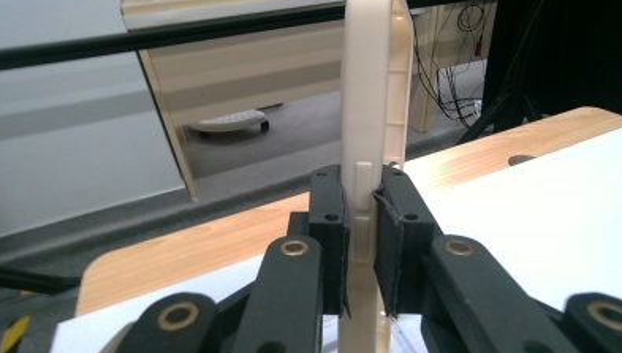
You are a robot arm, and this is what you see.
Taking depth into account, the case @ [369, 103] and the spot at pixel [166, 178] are 55 inches apart.
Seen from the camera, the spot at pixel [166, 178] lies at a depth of 54 inches.
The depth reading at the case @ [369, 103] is 3 inches.
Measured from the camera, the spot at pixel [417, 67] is 61 inches away.
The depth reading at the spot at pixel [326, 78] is 56 inches.
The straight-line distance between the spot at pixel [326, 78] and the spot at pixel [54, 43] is 36 inches.
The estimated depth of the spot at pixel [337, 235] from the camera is 3 inches.
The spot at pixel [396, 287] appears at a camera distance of 3 inches.
